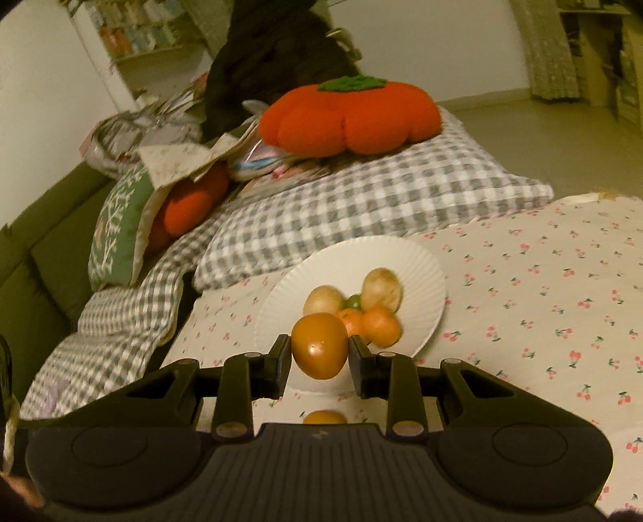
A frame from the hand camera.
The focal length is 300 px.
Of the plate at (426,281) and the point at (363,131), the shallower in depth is the plate at (426,281).
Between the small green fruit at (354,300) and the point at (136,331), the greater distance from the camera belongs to the point at (136,331).
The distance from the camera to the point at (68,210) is 738 mm.
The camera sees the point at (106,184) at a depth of 853 mm.
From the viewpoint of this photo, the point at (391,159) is 461 mm away.
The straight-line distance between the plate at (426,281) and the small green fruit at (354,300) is 78 mm.
